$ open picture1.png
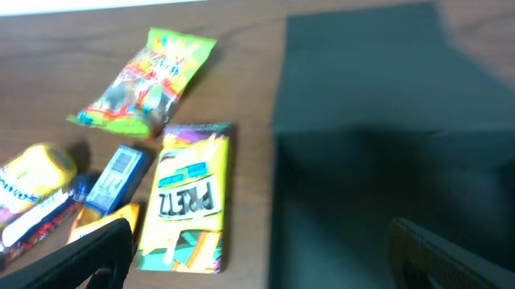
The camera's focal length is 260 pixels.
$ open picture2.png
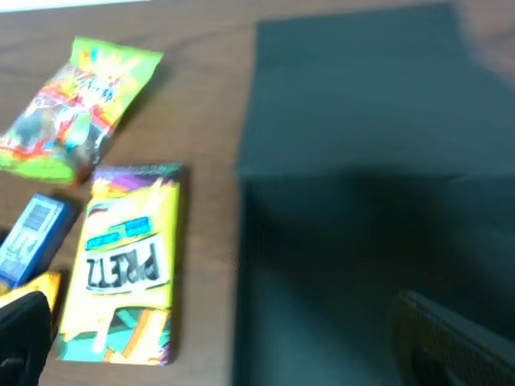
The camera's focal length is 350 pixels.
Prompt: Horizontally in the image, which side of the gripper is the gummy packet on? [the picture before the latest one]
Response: left

